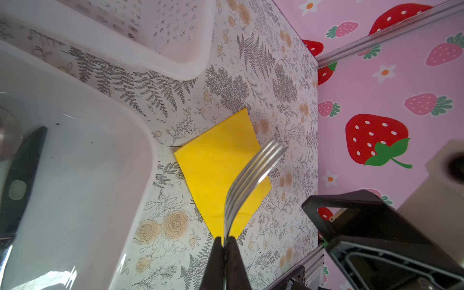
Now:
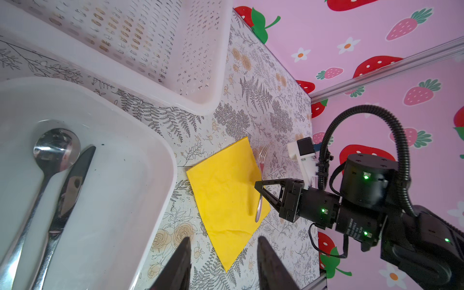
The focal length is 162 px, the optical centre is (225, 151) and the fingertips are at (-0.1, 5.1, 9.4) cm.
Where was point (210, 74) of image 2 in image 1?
[194, 22]
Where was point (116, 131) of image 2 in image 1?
[71, 106]
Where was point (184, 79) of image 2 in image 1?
[163, 32]
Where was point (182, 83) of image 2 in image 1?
[160, 37]
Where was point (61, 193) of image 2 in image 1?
[4, 190]
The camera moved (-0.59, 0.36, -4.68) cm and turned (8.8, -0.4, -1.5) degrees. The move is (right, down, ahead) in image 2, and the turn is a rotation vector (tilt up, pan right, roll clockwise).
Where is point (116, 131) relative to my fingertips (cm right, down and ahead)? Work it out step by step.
In image 1: (71, 106)
Lens distortion: small
With the camera's turn undone = (71, 106) rotated by (-8.8, 0.4, 1.5) degrees = (79, 128)
Parallax in x = 79 − 116 = -37 px
Pixels from centre = 79 − 225 = -146 px
Depth = (focal length × move right − pixels from centre × move ahead) ÷ parallax = (162 × (-0.59) − (-146) × (-4.68)) ÷ (-37) = (-95.58 − 683.28) ÷ (-37) = -778.86 ÷ (-37) = 21.1 cm
Right of the camera = (x − centre x) × depth ÷ focal length = (116 − 225) × 21.1 ÷ 162 = -14.2 cm
Down from the camera = (y − centre y) × depth ÷ focal length = (131 − 151) × 21.1 ÷ 162 = -2.6 cm
Offset = (right, down, depth) − fingertips = (-14.2, -2.6, 21.1) − (-0.1, 5.1, 9.4) = (-14.1, -7.7, 11.7) cm
Between the fingers? no
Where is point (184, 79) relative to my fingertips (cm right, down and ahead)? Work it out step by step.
In image 1: (163, 32)
Lens distortion: small
With the camera's turn undone = (163, 32) rotated by (-8.8, 0.4, 1.5) degrees = (172, 66)
Parallax in y = 66 − 79 = -13 px
Pixels from centre = 66 − 151 = -85 px
Depth = (focal length × move down − pixels from centre × move ahead) ÷ parallax = (162 × 0.36 − (-85) × (-4.68)) ÷ (-13) = (58.32 − 397.8) ÷ (-13) = -339.48 ÷ (-13) = 26.1 cm
Right of the camera ≈ -6.5 cm
Down from the camera ≈ -11.0 cm
Offset = (right, down, depth) − fingertips = (-6.5, -11.0, 26.1) − (-0.1, 5.1, 9.4) = (-6.4, -16.1, 16.7) cm
Between the fingers? no
